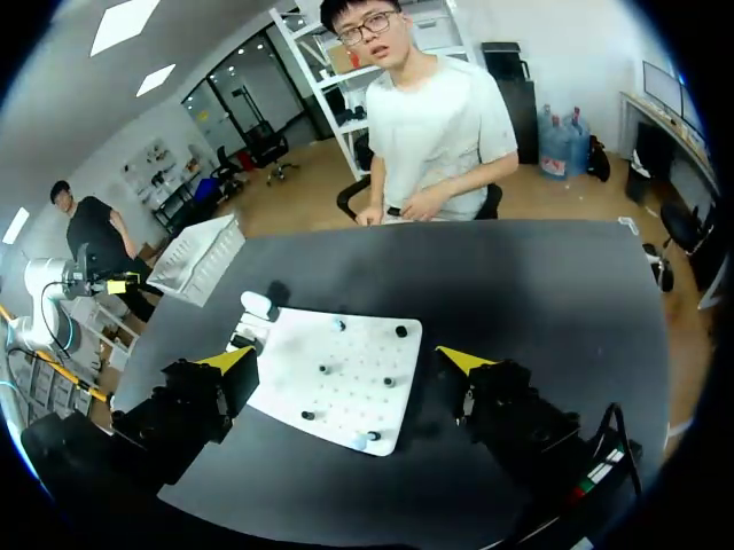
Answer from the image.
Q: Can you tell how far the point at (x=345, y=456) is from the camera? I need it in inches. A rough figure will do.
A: 8 inches.
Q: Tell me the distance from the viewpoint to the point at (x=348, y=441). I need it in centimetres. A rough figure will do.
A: 21 centimetres.
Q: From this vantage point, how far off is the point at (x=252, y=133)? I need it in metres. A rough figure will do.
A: 2.91 metres.
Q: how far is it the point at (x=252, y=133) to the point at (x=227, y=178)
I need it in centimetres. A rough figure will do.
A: 109 centimetres.
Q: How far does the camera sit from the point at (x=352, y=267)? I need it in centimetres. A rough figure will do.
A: 38 centimetres.
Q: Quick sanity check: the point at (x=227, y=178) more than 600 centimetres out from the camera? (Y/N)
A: N.
